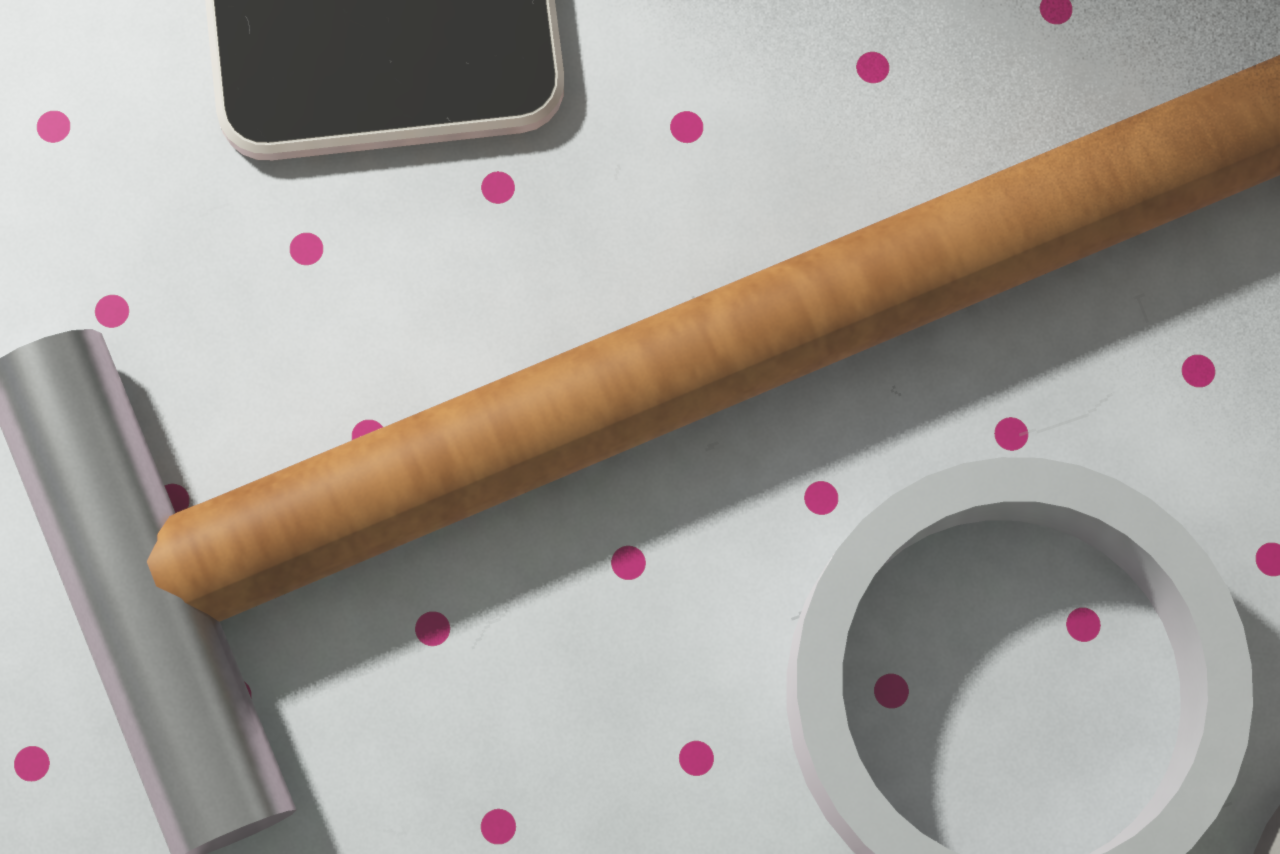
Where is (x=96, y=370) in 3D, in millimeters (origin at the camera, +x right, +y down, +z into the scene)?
(-114, -12, 563)

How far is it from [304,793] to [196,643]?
43 mm

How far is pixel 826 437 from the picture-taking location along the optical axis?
588 millimetres

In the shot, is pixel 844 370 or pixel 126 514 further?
pixel 844 370

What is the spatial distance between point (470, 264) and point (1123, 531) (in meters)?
0.153

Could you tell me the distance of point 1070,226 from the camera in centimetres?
57.5

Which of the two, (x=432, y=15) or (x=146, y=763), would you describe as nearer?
(x=146, y=763)

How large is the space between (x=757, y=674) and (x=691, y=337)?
7.4 centimetres

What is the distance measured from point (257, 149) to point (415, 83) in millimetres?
38

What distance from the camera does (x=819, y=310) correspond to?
0.567 meters

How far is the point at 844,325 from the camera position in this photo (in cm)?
56.9

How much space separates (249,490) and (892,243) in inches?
5.72

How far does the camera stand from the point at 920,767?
574 mm

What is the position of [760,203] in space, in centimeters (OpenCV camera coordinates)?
(2.7, -5.0, 59.8)

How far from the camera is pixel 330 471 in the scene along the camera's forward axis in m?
0.558

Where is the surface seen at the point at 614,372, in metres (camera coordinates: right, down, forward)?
(-0.005, -0.011, 0.563)

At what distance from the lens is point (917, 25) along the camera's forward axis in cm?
60.8

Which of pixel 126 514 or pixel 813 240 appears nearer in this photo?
pixel 126 514

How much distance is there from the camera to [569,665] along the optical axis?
57.6cm

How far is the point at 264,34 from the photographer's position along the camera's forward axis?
1.946ft

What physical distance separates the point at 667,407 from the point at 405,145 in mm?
87
